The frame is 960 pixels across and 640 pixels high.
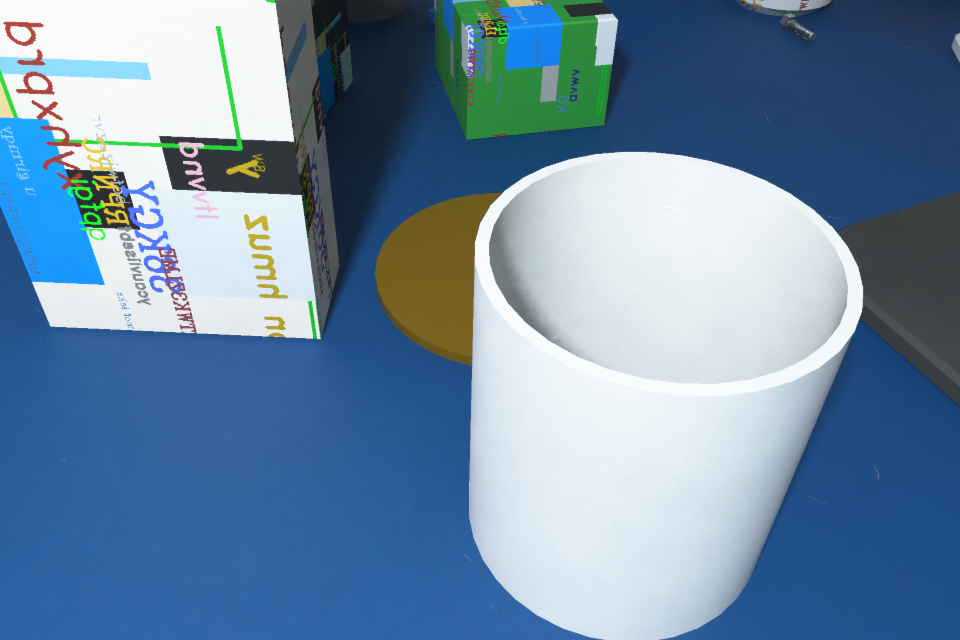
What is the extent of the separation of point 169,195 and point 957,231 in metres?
0.282

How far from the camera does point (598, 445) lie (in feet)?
0.581

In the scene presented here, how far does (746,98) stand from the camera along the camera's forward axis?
0.430 meters

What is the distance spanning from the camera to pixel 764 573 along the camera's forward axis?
24.0 centimetres

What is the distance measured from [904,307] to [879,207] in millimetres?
76

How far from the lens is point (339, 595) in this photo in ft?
0.762

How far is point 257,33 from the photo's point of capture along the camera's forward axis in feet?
0.747

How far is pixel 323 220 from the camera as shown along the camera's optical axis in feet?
0.971

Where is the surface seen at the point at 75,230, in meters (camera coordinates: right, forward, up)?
(-0.124, 0.274, 0.027)

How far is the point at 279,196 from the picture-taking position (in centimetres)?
26.2

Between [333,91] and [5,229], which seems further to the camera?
[333,91]

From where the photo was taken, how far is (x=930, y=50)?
473 mm

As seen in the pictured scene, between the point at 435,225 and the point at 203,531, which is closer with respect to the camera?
the point at 203,531

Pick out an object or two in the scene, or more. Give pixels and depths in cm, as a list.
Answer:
- bolt (796, 27): 47.8 cm
- box (525, 64): 37.7 cm

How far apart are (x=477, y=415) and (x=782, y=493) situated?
7.3 centimetres

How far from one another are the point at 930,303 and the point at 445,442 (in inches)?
6.88

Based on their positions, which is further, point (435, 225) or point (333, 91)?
point (333, 91)

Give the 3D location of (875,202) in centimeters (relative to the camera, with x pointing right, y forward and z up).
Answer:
(16.3, 36.9, 4.8)
